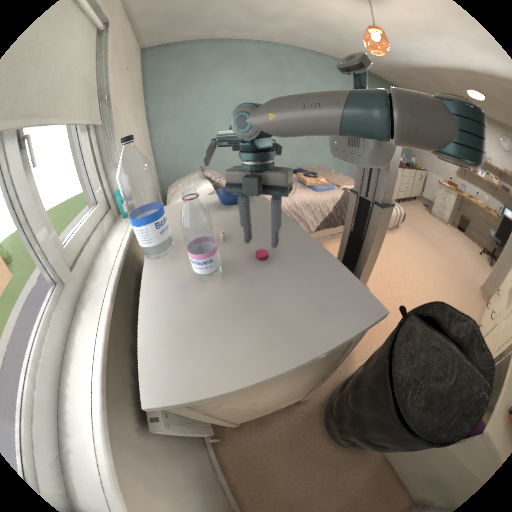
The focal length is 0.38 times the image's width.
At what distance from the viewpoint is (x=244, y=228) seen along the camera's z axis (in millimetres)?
437

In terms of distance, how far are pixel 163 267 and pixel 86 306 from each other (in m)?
0.301

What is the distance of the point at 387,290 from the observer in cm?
151.3

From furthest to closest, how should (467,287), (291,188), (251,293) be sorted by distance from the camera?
(467,287)
(251,293)
(291,188)

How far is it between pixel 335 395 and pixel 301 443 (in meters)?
0.351

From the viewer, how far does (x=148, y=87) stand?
130.1cm

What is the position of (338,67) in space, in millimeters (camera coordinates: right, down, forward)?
(331, -756, 466)

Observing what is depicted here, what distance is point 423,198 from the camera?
3.251 metres

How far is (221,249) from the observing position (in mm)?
518

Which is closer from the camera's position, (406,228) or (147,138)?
(147,138)

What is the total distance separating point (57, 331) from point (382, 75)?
4536 mm

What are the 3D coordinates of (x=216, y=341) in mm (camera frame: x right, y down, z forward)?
(-68, 147, 308)

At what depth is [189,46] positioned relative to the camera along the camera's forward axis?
3.739 ft

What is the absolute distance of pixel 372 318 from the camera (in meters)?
0.317

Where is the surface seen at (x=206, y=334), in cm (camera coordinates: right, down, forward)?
(-8.8, 13.9, 31.9)

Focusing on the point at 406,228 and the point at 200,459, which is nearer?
the point at 200,459

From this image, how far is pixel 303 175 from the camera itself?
192.0 cm

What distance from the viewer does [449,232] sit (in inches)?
89.56

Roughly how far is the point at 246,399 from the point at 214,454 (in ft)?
2.699

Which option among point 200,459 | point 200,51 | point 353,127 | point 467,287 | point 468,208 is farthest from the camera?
point 468,208

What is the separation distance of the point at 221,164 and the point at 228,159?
0.349ft

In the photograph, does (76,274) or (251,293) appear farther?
(76,274)

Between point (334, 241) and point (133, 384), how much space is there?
7.368 feet
